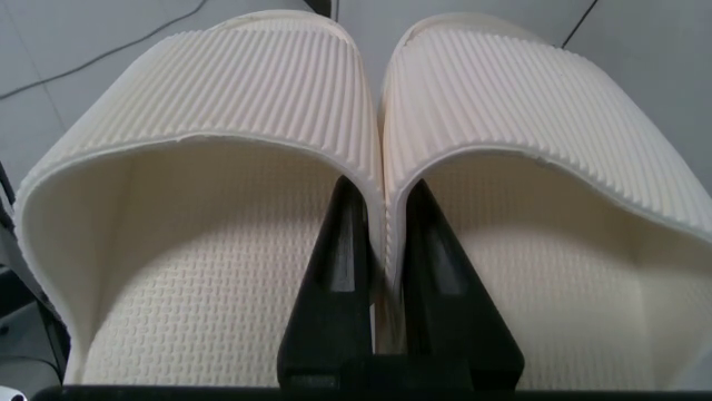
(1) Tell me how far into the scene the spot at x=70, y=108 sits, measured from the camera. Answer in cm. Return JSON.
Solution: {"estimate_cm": 66.8}
